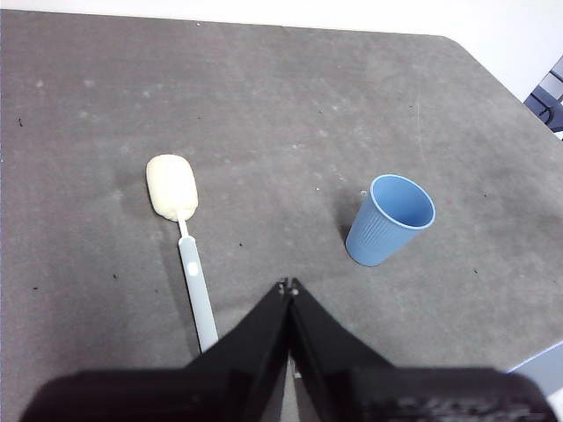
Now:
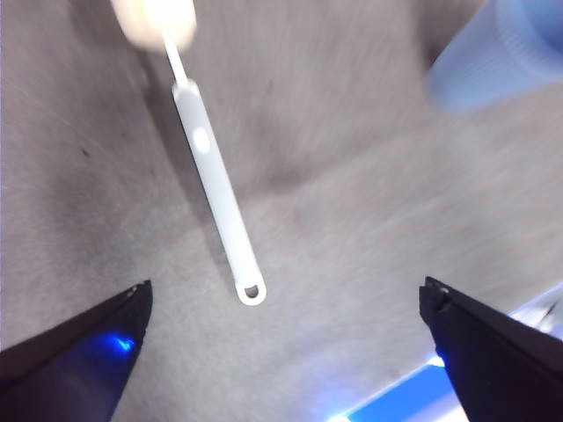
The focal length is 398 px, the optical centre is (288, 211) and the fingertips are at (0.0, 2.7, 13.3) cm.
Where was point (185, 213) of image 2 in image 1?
[174, 318]
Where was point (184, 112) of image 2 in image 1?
[184, 252]
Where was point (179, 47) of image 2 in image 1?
[185, 217]
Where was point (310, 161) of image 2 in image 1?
[264, 291]
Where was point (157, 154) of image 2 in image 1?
[161, 280]
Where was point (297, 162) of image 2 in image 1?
[255, 290]
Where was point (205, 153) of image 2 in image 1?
[194, 276]
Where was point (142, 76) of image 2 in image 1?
[159, 234]
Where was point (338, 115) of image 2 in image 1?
[285, 264]
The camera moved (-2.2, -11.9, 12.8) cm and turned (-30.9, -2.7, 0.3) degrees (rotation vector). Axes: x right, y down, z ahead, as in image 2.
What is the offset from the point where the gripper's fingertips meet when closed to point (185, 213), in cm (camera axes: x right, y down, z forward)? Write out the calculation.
In image 1: (174, 318)
Lens distortion: small
Corrected for the turn = (174, 318) rotated by (30.9, 2.7, -0.3) degrees = (194, 99)
Disparity in y = 99 − 213 = -114 px
Pixels from centre = 99 − 211 = -112 px
Depth = (focal length × move down − pixels from centre × move ahead) ÷ disparity = (398 × (-11.9) − (-112) × 12.8) ÷ (-114) = (-4736.2 − (-1433.6)) ÷ (-114) = -3302.6 ÷ (-114) = 29.0 cm
Right of the camera = (x − centre x) × depth ÷ focal length = (185 − 288) × 29.0 ÷ 398 = -7.5 cm
Down from the camera = (y − centre y) × depth ÷ focal length = (213 − 211) × 29.0 ÷ 398 = 0.1 cm
From the fingertips = (right, down, depth) − fingertips = (-7.5, 0.1, 29.0) − (0.0, 2.7, 13.3) = (-7.5, -2.6, 15.7) cm
Would closing now pinch that exact spot? no
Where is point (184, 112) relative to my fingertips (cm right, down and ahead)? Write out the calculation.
In image 1: (184, 252)
Lens distortion: small
Corrected for the turn = (184, 252) rotated by (30.9, 2.7, -0.3) degrees = (195, 27)
Disparity in y = 27 − 112 = -85 px
Pixels from centre = 27 − 211 = -184 px
Depth = (focal length × move down − pixels from centre × move ahead) ÷ disparity = (398 × (-11.9) − (-184) × 12.8) ÷ (-85) = (-4736.2 − (-2355.2)) ÷ (-85) = -2381 ÷ (-85) = 28.0 cm
Right of the camera = (x − centre x) × depth ÷ focal length = (184 − 288) × 28.0 ÷ 398 = -7.3 cm
Down from the camera = (y − centre y) × depth ÷ focal length = (112 − 211) × 28.0 ÷ 398 = -7.0 cm
From the fingertips = (right, down, depth) − fingertips = (-7.3, -7.0, 28.0) − (0.0, 2.7, 13.3) = (-7.3, -9.7, 14.7) cm
Would closing now pinch that exact spot? no
